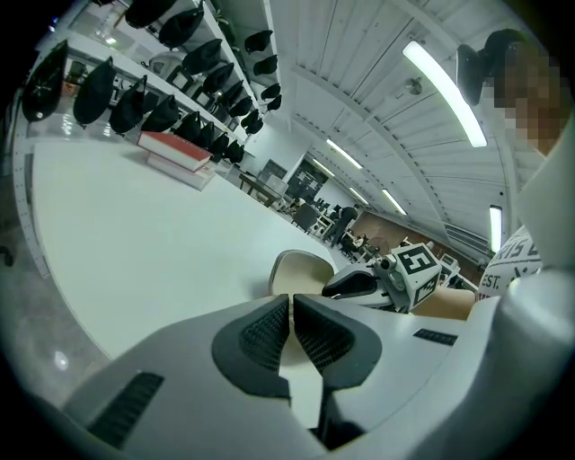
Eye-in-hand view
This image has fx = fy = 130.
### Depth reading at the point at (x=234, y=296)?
155 mm

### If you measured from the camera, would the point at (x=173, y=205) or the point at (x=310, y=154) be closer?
the point at (x=173, y=205)

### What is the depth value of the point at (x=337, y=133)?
3213 mm

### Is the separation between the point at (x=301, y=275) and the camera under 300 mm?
yes

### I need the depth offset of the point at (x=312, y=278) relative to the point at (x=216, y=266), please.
78 mm

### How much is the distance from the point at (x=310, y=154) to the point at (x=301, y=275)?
4913 mm

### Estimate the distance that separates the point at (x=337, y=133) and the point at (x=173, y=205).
4284 mm

